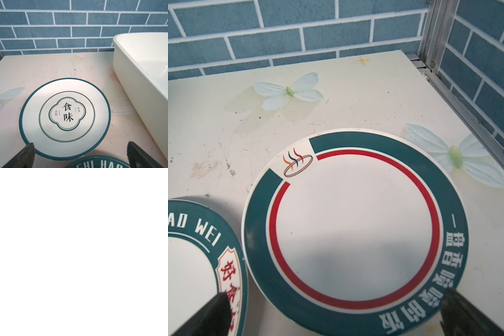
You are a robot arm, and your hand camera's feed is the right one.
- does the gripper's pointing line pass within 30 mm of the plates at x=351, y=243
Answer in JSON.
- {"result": false}
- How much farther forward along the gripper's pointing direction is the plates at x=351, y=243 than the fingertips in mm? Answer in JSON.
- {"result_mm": 74}
